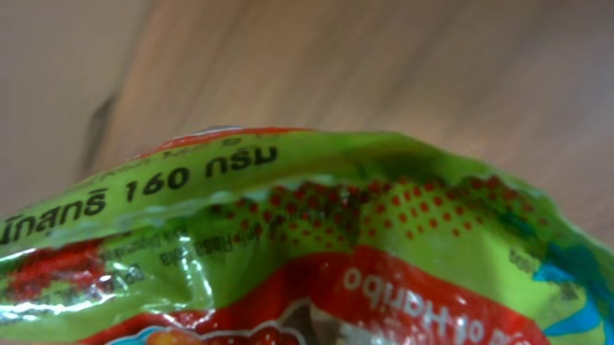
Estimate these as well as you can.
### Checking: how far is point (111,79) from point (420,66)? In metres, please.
roughly 0.331 metres

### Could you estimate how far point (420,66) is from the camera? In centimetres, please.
Somewhere near 27.2 centimetres.

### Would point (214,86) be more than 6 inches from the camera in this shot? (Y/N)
Y

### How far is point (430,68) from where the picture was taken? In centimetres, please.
27.0 centimetres from the camera.

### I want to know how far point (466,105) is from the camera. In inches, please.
Looks like 10.4 inches.

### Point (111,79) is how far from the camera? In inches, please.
Point (111,79) sits about 13.8 inches away.

